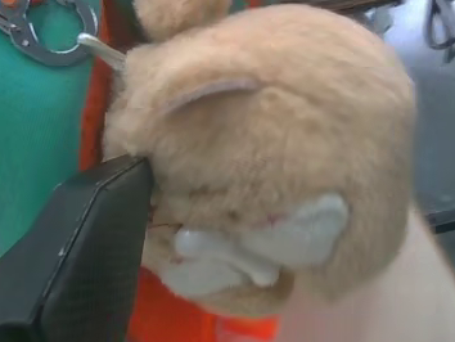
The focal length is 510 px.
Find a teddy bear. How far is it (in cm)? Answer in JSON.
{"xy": [269, 115], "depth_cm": 9.5}
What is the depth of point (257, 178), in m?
0.096
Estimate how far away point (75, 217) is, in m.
0.070
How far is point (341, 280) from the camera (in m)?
0.107
